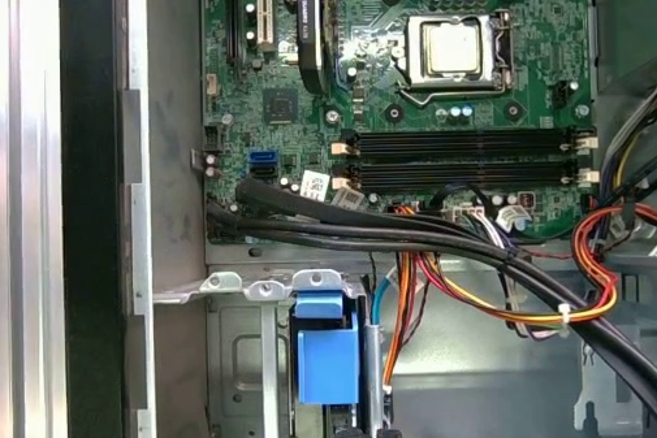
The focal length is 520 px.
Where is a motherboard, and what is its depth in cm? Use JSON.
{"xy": [390, 64], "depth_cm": 32.6}
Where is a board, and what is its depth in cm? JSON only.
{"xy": [260, 107], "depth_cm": 32.6}
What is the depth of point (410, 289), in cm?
26.9
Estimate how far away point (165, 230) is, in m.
0.26
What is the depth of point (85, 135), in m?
0.17
